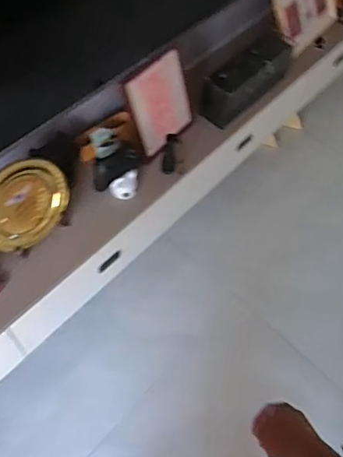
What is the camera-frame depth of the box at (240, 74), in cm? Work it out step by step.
Edges: (201, 115), (288, 44)
Real span parallel to the image plane ≈ 34.9 cm
Apparent span = √((288 − 201)² + (115 − 44)²) = 112 px
Focal length ≈ 480 px
Depth = focal length × real span ÷ apparent span = 480 × 34.9 ÷ 112 = 149.6 cm
